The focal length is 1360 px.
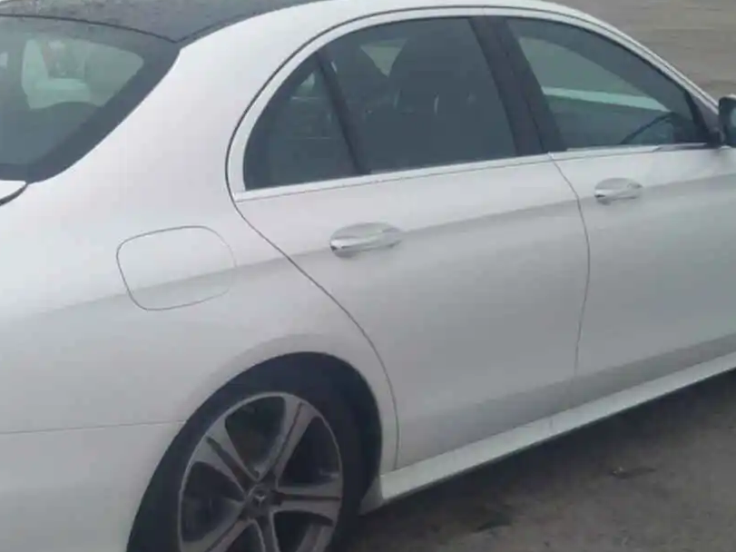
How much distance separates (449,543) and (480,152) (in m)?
1.15

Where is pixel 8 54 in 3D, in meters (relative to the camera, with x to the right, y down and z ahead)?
(-0.99, -0.61, 3.70)

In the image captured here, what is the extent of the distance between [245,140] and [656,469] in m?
2.08

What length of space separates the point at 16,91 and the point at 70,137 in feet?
1.36

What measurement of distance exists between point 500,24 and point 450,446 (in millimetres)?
1317

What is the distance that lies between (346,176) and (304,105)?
0.70 ft

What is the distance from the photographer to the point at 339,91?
3.69m

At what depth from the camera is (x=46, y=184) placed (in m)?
2.99

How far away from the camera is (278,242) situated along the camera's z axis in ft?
10.8

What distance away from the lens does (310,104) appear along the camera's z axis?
359cm

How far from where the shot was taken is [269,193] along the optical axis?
336 centimetres

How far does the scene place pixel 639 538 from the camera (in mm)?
4120

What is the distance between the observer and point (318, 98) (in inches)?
142

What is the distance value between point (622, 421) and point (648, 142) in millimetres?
1100

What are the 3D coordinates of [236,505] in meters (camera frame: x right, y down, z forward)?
(-0.32, 0.56, 3.27)

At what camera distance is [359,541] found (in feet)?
13.2

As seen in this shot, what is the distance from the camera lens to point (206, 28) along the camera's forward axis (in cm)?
357

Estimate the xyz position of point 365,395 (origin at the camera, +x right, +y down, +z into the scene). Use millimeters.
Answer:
(-9, 313, 3561)
